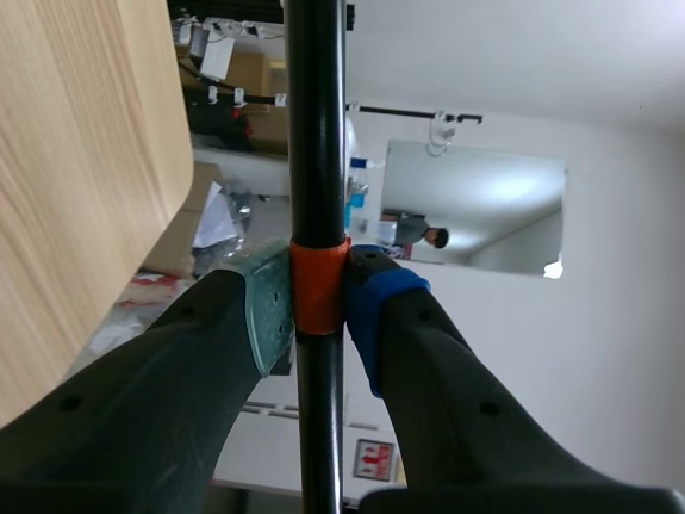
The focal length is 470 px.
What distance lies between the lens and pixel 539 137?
2327 mm

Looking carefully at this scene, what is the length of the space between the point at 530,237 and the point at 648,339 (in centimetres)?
73.7

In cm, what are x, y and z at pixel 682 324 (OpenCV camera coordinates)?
(164.3, 33.0, 216.5)

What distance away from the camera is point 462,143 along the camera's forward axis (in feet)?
7.79

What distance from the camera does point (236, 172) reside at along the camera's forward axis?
2.18 m

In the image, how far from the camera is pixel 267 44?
1.99m

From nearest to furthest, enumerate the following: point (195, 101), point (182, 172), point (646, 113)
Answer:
point (182, 172)
point (195, 101)
point (646, 113)

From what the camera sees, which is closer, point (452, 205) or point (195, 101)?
point (195, 101)

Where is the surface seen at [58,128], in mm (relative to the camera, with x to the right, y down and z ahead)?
(-175, -79, 290)

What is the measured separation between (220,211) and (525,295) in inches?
58.79

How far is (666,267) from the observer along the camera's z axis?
86.47 inches

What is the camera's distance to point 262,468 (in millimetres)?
2333

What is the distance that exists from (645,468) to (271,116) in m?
2.42

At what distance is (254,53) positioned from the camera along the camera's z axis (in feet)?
6.70

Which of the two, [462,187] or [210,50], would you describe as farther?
[462,187]

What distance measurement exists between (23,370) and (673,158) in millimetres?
2766

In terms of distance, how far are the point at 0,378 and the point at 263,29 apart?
5.592 feet

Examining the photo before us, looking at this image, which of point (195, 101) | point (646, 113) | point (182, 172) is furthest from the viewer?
point (646, 113)

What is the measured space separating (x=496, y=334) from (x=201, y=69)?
177.0 cm

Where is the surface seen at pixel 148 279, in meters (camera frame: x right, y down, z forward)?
(-0.761, 0.088, 1.862)

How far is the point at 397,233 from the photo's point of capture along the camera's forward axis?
2399mm

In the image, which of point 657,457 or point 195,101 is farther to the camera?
point 657,457

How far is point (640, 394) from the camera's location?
7.081 ft
